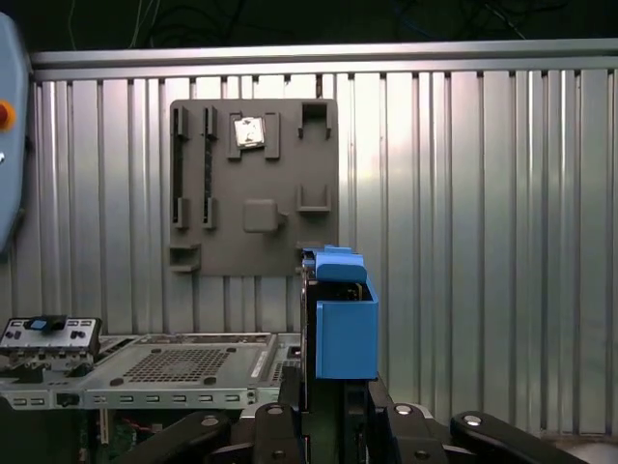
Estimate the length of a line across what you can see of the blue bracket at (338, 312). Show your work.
Real span ~ 1.9 cm
Endpoints: (317, 313), (378, 312)
Span in the image = sqrt((378 - 317)**2 + (313 - 312)**2) = 61 px
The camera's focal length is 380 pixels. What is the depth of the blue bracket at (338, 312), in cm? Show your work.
Depth = focal length * real span / span in the image = 380 * 1.9 / 61 = 11.8 cm
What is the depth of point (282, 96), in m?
0.475
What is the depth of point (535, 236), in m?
0.470
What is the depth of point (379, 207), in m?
0.474
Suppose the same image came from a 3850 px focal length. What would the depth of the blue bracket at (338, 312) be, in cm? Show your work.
Depth = focal length * real span / span in the image = 3850 * 1.9 / 61 = 119.9 cm
